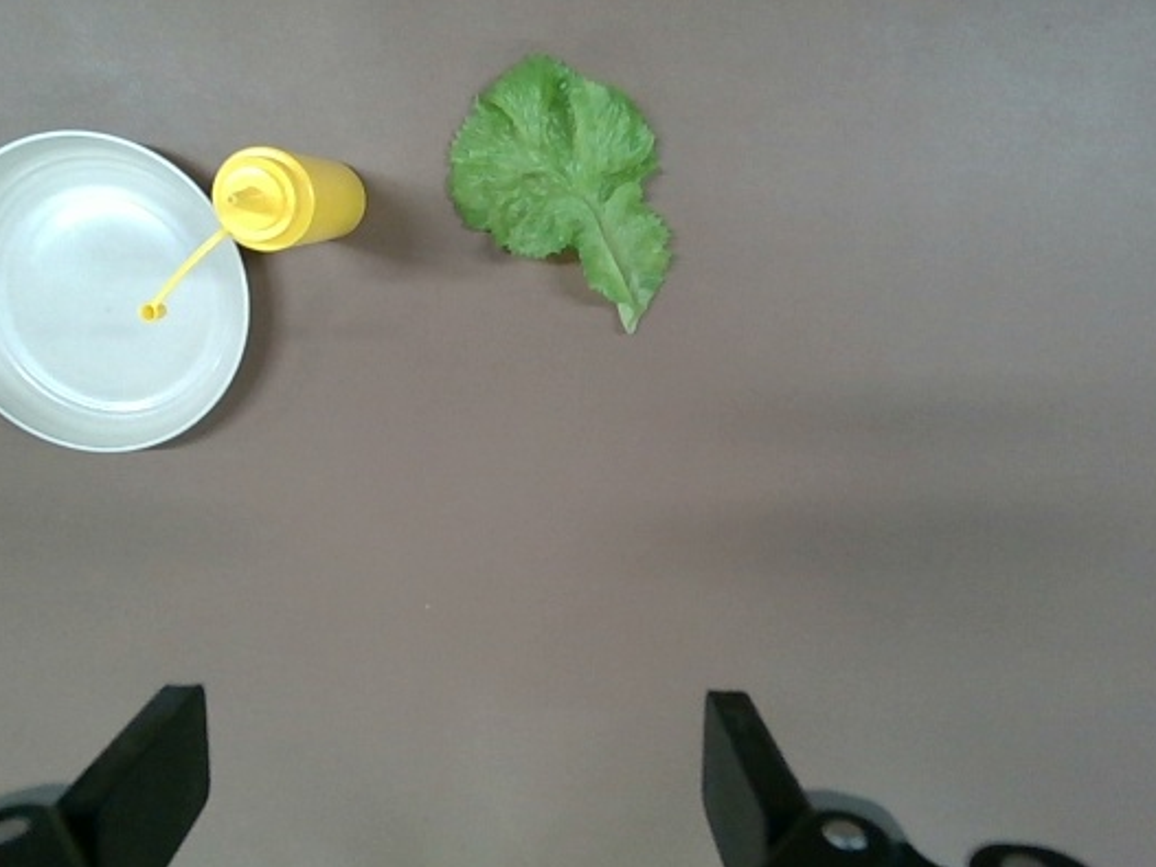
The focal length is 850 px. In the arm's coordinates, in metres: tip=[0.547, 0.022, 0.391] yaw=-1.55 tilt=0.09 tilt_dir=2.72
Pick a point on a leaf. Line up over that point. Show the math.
Leaf: pixel (553, 156)
Going straight down, the gripper lands at: (518, 375)
Error right in the image ≈ 0.024 m
Error up in the image ≈ 0.136 m
Image right, in the arm's axes = (cos(yaw), sin(yaw)) = (cos(-1.55), sin(-1.55)) = (0.021, -1.000)
Image up, in the arm's axes = (-sin(yaw), cos(yaw)) = (1.000, 0.021)
Move = error right × image right + error up × image up = 0.024 × (0.021, -1.000) + 0.136 × (1.000, 0.021) = (0.137, -0.021) m
New position = tip + move = (0.547, 0.022) + (0.137, -0.021) = (0.684, 0.001) m
Length of the move = √(0.137² + (-0.021)²) = 0.139 m
Lined up before moving (within 0.02 m)? 0.139 ≥ 0.02, so no
